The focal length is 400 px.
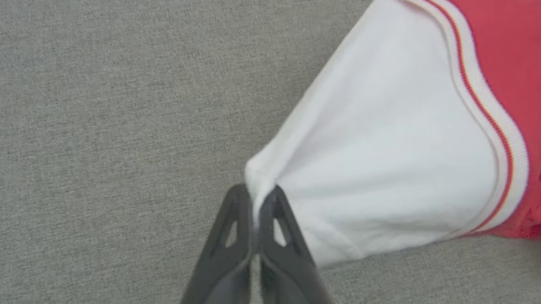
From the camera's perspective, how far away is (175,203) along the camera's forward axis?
0.202 metres

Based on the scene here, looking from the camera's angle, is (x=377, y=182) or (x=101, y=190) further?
(x=101, y=190)

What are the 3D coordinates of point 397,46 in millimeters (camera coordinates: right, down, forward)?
(51, -43, 166)

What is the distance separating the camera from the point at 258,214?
94 millimetres

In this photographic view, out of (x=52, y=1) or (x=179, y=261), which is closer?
(x=179, y=261)

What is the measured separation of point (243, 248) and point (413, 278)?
0.514 ft

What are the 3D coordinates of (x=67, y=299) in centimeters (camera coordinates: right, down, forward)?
(-9.8, 7.2, 18.0)

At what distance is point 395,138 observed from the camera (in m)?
0.148

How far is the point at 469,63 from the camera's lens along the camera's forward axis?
0.173m

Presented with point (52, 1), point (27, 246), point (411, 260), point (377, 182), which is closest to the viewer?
point (377, 182)

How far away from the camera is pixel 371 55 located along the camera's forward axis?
0.527 ft

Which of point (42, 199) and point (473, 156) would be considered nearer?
point (473, 156)

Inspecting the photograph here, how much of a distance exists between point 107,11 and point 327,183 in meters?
0.189

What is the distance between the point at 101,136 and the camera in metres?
0.209

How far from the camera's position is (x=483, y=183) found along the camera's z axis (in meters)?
0.159

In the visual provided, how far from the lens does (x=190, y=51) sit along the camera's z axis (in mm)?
234

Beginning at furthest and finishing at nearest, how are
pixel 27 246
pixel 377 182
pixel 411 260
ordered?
1. pixel 411 260
2. pixel 27 246
3. pixel 377 182

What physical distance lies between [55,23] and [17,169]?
0.094 metres

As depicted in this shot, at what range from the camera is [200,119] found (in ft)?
0.721

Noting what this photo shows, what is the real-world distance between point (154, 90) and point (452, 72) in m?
0.151

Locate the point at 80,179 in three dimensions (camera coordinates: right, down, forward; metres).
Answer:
(-0.100, 0.014, 0.200)

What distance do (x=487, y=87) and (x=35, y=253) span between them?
22.1cm

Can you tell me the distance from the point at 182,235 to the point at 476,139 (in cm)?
13.9
